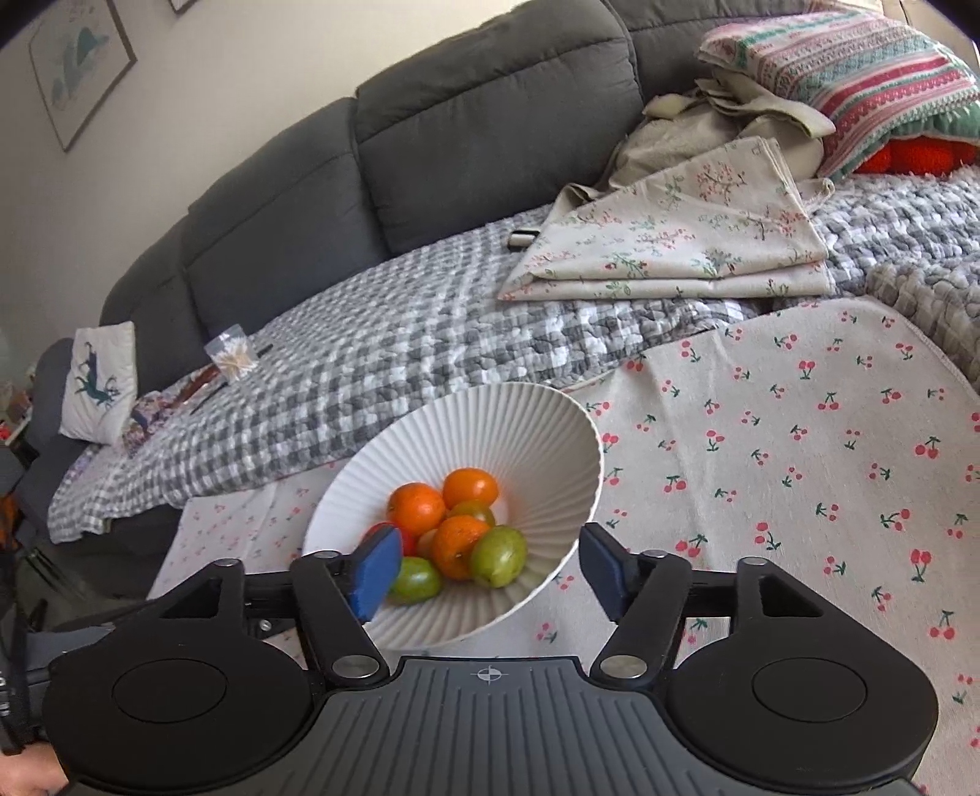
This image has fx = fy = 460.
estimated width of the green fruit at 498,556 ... 0.027 meters
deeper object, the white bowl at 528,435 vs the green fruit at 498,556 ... the white bowl
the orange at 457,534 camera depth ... 0.245 meters
